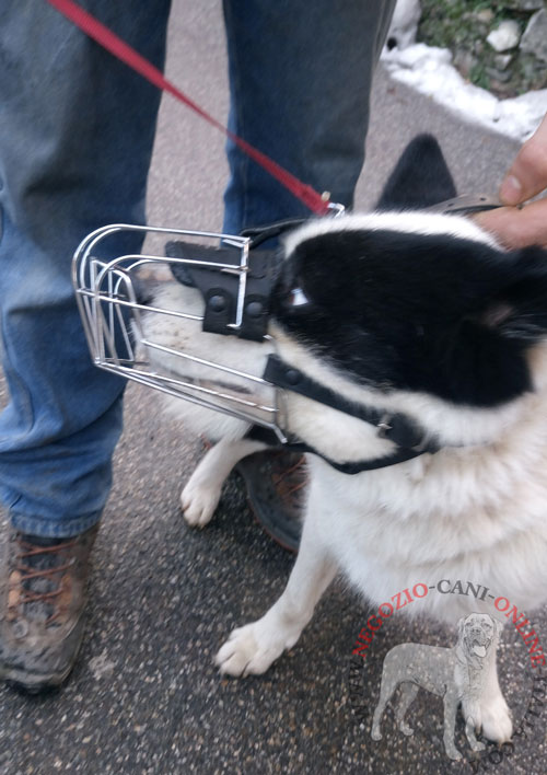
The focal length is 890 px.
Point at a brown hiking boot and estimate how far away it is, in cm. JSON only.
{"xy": [277, 493], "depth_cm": 130.0}
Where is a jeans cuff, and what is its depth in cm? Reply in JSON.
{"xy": [53, 525], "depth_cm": 115.5}
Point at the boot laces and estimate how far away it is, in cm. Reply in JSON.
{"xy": [41, 576], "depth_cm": 115.5}
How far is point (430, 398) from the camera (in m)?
0.856
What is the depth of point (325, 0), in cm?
99.9
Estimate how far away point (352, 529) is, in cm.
98.8
